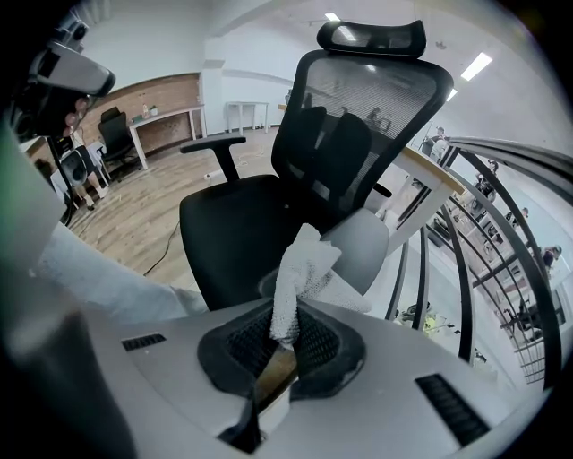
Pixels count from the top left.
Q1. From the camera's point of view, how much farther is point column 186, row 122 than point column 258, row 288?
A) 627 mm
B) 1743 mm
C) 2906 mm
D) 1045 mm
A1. B

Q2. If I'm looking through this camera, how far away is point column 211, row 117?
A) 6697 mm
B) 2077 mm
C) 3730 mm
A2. B

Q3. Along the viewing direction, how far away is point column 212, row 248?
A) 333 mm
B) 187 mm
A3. A

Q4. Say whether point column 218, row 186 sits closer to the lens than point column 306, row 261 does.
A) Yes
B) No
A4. B

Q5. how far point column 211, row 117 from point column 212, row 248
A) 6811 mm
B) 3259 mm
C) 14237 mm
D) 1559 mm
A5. B

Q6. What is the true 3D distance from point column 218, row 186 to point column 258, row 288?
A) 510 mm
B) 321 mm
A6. A

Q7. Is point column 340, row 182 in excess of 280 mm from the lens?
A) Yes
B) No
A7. A

